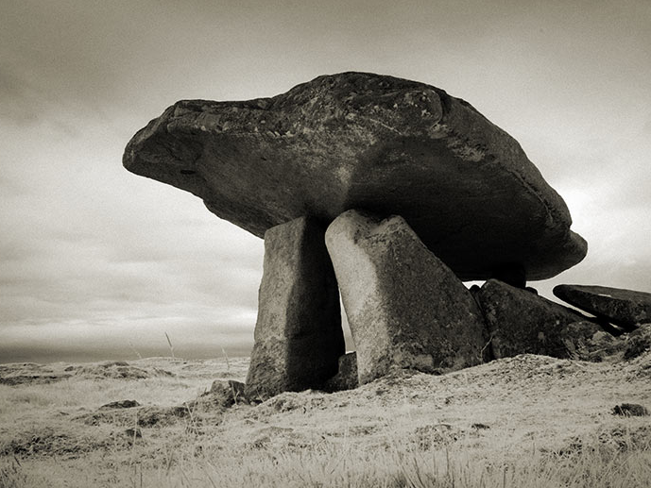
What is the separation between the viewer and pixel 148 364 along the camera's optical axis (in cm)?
1808

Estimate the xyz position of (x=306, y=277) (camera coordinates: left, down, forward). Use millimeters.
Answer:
(254, 473, 7641)

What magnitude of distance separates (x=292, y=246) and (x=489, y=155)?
303 centimetres

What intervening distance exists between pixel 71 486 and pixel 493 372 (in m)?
3.81

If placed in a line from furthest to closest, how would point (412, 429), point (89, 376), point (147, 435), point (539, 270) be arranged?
point (89, 376) → point (539, 270) → point (147, 435) → point (412, 429)

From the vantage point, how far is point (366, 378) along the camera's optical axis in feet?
20.7

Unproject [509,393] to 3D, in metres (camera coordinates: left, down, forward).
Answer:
(-1.65, 1.34, 4.75)

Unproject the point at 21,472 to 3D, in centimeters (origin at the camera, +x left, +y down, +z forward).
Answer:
(200, 151, 373)

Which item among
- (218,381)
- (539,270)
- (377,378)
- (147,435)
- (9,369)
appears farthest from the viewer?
(9,369)

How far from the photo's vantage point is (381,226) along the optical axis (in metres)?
7.18

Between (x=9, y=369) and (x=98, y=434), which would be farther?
(x=9, y=369)

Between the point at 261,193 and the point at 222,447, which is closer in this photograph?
the point at 222,447

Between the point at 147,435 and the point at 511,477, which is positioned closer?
the point at 511,477

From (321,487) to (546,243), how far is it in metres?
7.66

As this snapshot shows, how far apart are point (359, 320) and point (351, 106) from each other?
2.56m

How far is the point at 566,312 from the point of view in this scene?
759 cm

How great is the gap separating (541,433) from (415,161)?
13.2ft

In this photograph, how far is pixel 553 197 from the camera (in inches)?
308

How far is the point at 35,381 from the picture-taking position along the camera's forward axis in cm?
1362

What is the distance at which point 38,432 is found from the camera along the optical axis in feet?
16.9

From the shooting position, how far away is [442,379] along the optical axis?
17.8 ft

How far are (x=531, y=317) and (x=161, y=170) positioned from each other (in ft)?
18.3

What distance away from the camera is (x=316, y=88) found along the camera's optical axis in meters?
6.47
